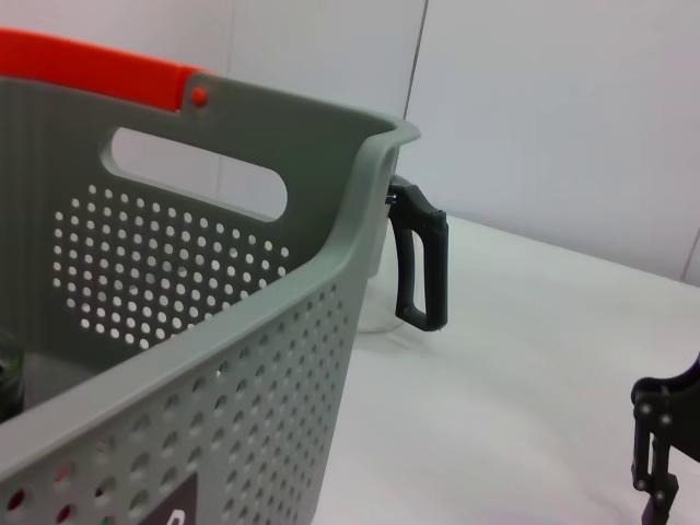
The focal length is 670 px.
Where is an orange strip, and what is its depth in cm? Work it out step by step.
Position in the image: (98, 67)
Endpoints: (93, 92), (102, 47)
Size in the image = sqrt((102 - 93)**2 + (92 - 47)**2) = 46 px
Physical size ~ 2.4 cm
Distance = focal length * physical size / size in the image = 670 * 2.4 / 46 = 35.0 cm
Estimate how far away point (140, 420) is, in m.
0.147
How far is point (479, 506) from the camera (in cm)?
35.7
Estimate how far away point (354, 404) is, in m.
0.427
